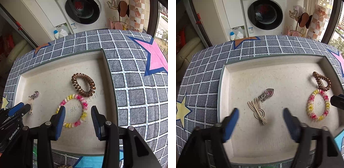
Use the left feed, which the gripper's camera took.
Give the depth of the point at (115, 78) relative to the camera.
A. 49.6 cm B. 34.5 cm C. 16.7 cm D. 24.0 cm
C.
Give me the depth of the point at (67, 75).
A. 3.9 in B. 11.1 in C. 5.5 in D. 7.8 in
D.
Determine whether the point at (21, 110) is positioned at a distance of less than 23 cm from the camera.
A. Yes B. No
A.
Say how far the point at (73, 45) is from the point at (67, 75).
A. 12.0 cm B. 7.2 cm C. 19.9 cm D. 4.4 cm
A.
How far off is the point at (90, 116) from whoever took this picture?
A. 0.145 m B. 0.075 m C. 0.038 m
A.
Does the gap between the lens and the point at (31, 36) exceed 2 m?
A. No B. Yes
A.
